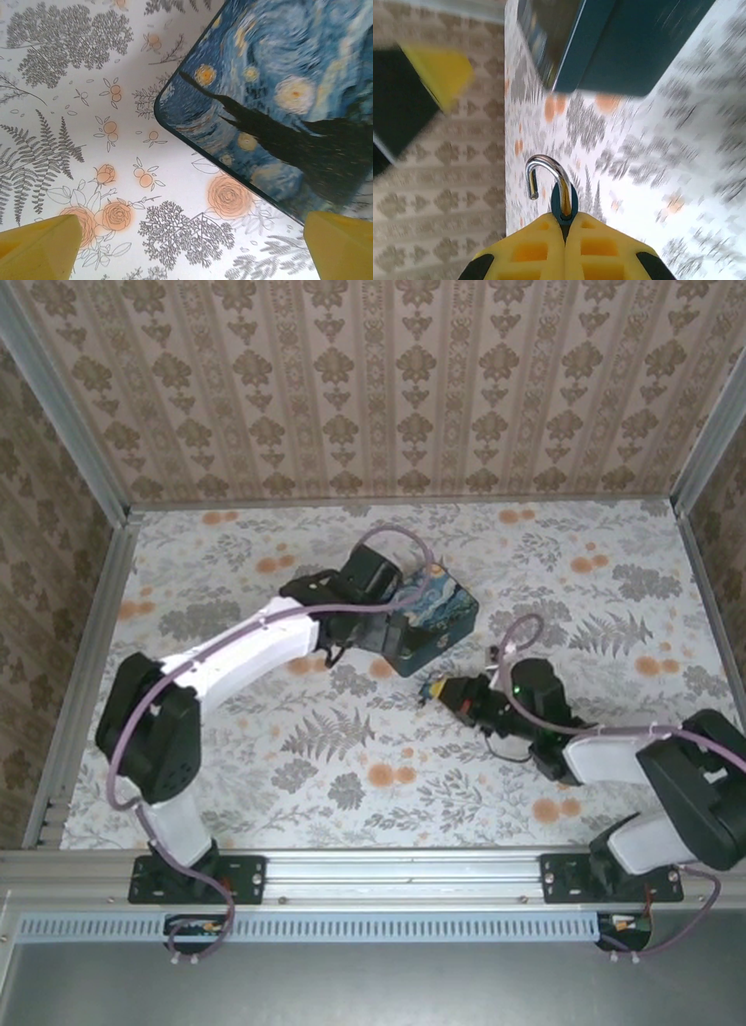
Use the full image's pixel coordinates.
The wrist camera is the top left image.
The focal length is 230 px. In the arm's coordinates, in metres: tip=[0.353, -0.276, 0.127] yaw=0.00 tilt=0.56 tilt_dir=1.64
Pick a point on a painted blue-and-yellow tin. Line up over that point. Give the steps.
Painted blue-and-yellow tin: at (279, 99)
Where the gripper would land: (197, 191)
Gap right in the picture ≈ 0.052 m
Gap up in the picture ≈ 0.061 m
Picture right, in the arm's axes = (cos(yaw), sin(yaw)) = (cos(0.00), sin(0.00)) = (1.000, 0.000)
Picture up, in the arm's axes = (-sin(yaw), cos(yaw)) = (0.000, 1.000)
Move = gap right × picture right + gap up × picture up = 0.052 × (1.000, 0.000) + 0.061 × (0.000, 1.000) = (0.052, 0.061) m
Goal = tip + move = (0.353, -0.276) + (0.052, 0.061) = (0.405, -0.215) m
Length of the move = √(0.052² + 0.061²) = 0.080 m
Already lined up (within 0.02 m)? 0.080 ≥ 0.02, so no
